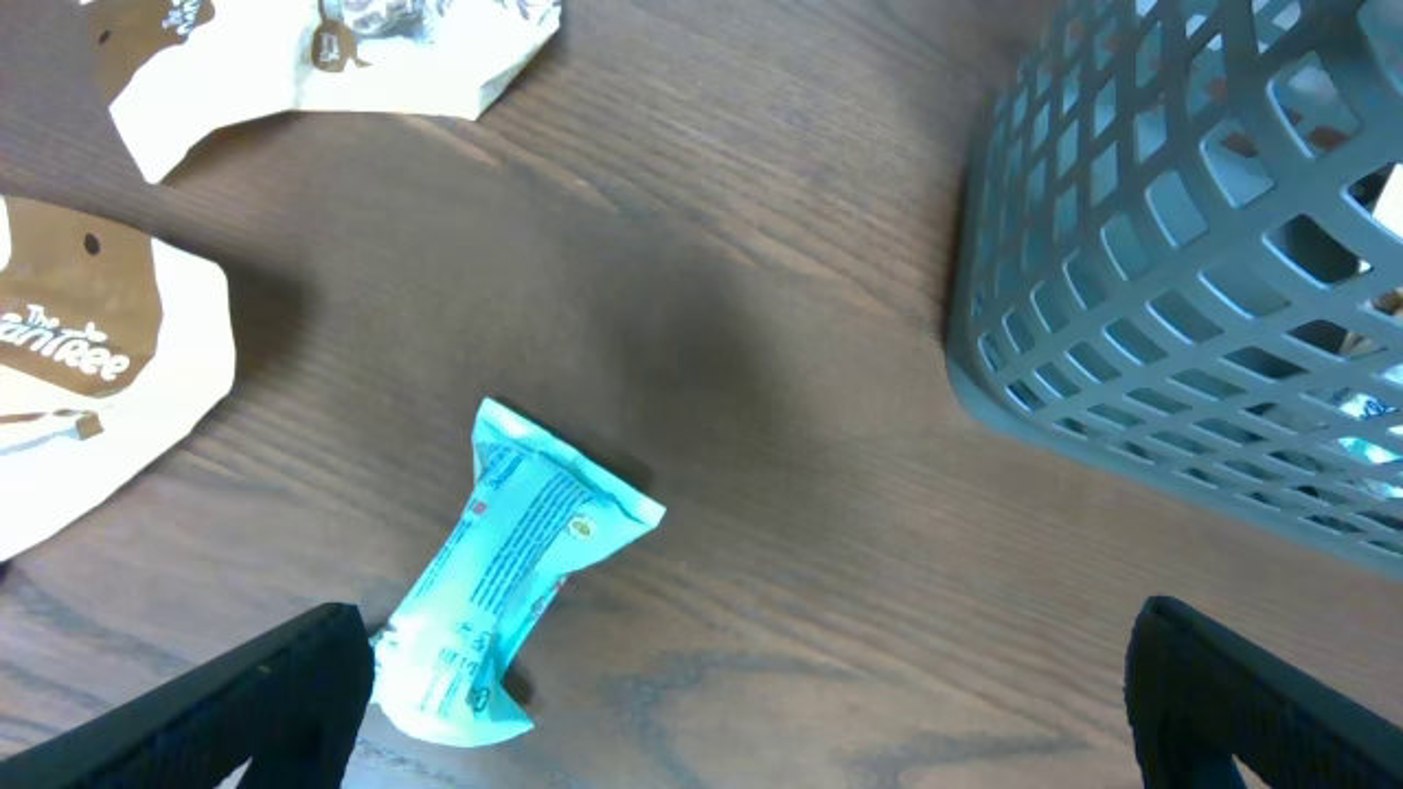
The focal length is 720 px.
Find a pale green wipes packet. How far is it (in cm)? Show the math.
Location: (553, 513)
Endpoints: (403, 731), (577, 452)
Size in the image = sqrt((577 - 403)^2 + (731 - 452)^2) = 329 px
Actual size: about 11.4 cm
Distance = focal length * actual size / size in the image = 720 * 11.4 / 329 = 24.9 cm
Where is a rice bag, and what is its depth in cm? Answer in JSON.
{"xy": [207, 64], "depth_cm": 29.4}
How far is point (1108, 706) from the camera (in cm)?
32.9
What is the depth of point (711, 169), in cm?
38.5
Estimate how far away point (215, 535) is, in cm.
26.4
